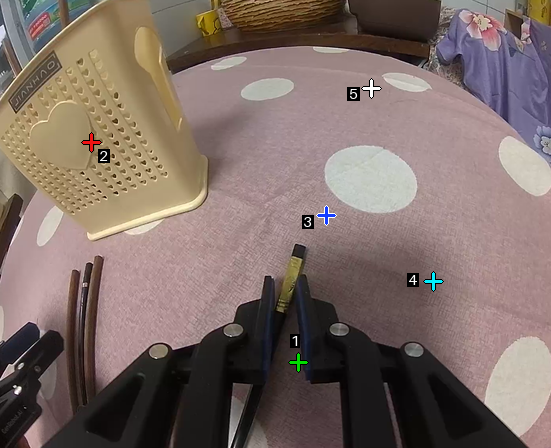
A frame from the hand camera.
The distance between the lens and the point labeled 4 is 11 cm.
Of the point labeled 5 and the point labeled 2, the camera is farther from the point labeled 5.
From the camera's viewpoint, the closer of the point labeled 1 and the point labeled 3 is the point labeled 1.
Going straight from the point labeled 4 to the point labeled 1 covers 9 cm.
